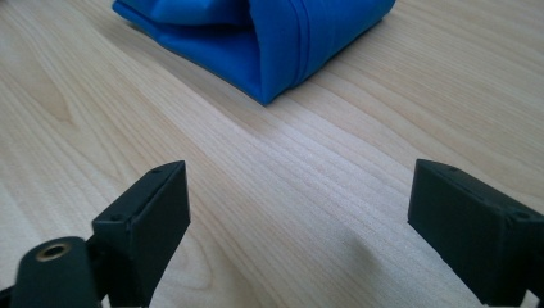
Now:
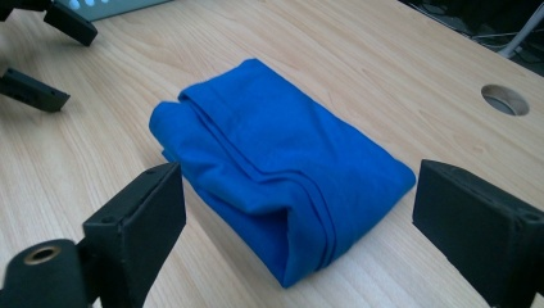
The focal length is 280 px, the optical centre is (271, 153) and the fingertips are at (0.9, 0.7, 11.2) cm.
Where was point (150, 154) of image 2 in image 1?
[104, 22]
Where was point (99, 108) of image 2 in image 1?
out of view
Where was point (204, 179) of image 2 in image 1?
[158, 8]
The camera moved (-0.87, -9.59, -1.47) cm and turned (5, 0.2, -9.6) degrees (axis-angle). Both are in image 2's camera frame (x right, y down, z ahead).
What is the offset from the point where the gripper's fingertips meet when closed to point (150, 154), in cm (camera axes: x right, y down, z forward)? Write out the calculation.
Match in image 1: (104, 22)
Lens distortion: small
With the camera's turn undone = (104, 22) rotated by (-5, -0.2, 9.6) degrees = (131, 26)
Disparity in y = 26 − 154 = -128 px
Pixels from centre = 26 − 153 = -127 px
Depth = (focal length × move down − pixels from centre × move ahead) / disparity = (280 × (-9.59) − (-127) × (-1.47)) / (-128) = (-2685.2 − 186.69) / (-128) = -2871.89 / (-128) = 22.4 cm
Right of the camera = (x − centre x) × depth / focal length = (150 − 271) × 22.4 / 280 = -9.7 cm
Down from the camera = (y − centre y) × depth / focal length = (154 − 153) × 22.4 / 280 = 0.1 cm
Offset = (right, down, depth) − fingertips = (-9.7, 0.1, 22.4) − (0.9, 0.7, 11.2) = (-10.6, -0.6, 11.2) cm
Between the fingers? no
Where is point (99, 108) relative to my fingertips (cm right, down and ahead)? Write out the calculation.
Match in image 1: out of view, so can't triangulate
Depth by eye ≈ 24.2 cm
Right of the camera ≈ -15.0 cm
Down from the camera ≈ -4.0 cm
Offset = (right, down, depth) − fingertips = (-15.0, -4.0, 24.2) − (0.9, 0.7, 11.2) = (-15.9, -4.7, 13.0) cm
Between the fingers? no
